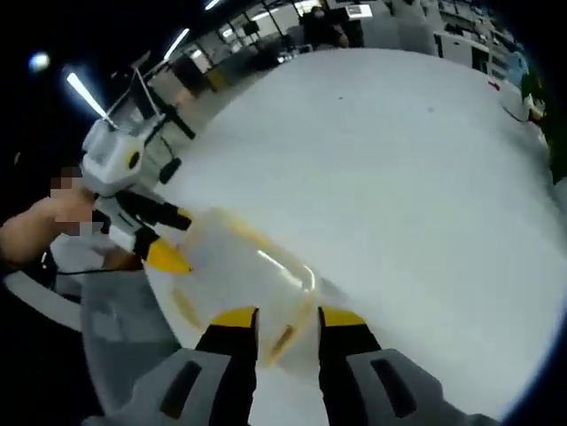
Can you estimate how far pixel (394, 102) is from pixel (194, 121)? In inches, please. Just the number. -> 151.3
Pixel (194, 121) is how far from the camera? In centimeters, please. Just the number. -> 304.8
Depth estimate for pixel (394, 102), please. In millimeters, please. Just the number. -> 295
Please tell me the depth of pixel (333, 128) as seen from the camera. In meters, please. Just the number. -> 0.316
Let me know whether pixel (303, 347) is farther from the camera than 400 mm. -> no
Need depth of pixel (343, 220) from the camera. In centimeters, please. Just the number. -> 22.6
